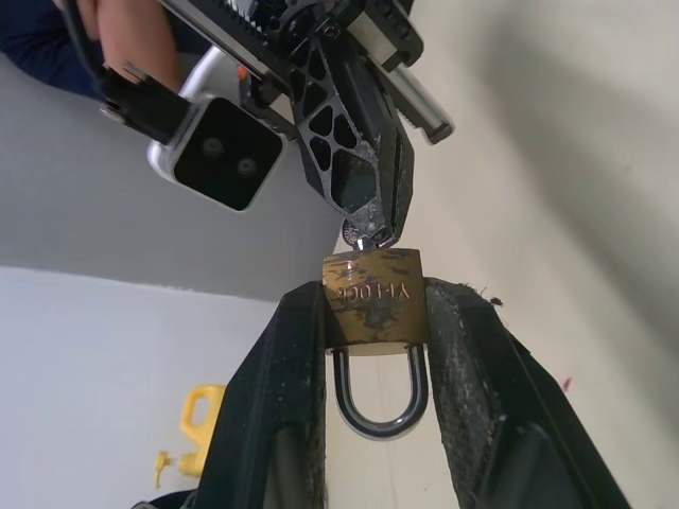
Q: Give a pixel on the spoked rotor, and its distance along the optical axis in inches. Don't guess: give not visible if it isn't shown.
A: not visible
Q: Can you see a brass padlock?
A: Yes
